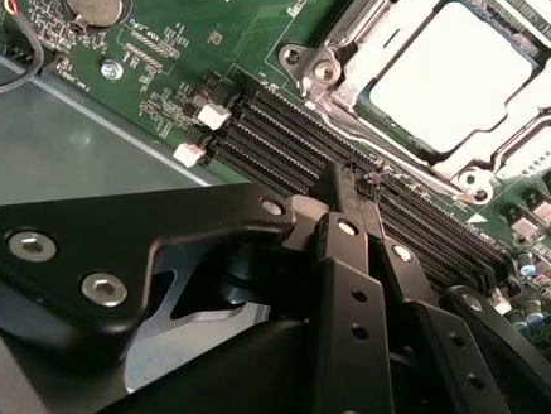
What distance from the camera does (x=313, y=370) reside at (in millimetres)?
70

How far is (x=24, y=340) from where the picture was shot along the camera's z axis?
0.07 m

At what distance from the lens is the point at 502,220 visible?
20.5 centimetres

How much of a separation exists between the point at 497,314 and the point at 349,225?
41 millimetres

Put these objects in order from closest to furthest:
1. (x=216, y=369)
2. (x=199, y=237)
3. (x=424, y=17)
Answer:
(x=216, y=369), (x=199, y=237), (x=424, y=17)

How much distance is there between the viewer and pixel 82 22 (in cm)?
17.9

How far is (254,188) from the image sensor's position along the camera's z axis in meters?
0.12

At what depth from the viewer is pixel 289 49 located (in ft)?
0.59

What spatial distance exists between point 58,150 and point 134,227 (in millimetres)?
110

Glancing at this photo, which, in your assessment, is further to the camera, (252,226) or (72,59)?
(72,59)

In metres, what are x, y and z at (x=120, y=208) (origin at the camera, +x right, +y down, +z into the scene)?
(-0.027, 0.000, 0.090)

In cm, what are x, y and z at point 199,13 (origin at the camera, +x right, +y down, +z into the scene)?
(-2.6, -6.7, 17.6)

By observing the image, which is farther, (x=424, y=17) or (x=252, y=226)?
(x=424, y=17)

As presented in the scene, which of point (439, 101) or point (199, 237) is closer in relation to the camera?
point (199, 237)

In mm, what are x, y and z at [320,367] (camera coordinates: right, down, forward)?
(6, 23, 70)

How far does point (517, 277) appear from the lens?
8.34 inches

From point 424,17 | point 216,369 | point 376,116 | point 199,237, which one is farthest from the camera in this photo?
point 376,116

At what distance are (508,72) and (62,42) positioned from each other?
0.527 feet

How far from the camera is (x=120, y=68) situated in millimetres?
194

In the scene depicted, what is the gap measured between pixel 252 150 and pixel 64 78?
0.258 ft

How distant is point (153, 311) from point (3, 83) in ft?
0.40

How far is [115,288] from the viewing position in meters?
0.07

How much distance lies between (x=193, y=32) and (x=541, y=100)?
0.410 feet
